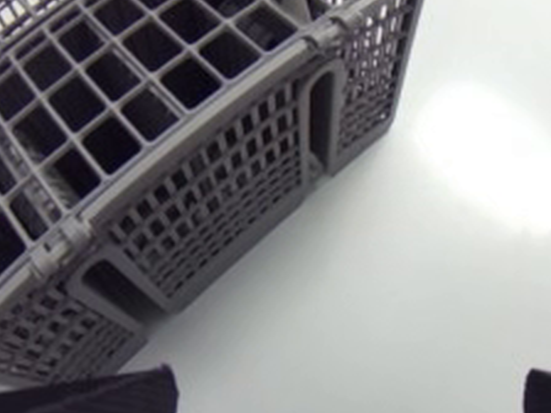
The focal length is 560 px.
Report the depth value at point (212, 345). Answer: 9.7 inches.
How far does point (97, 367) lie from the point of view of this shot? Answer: 9.2 inches.
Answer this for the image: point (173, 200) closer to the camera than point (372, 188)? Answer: Yes.
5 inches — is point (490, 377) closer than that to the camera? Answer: No.
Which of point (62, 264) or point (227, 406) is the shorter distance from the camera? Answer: Point (62, 264).
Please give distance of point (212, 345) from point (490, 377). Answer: 5.0 inches.
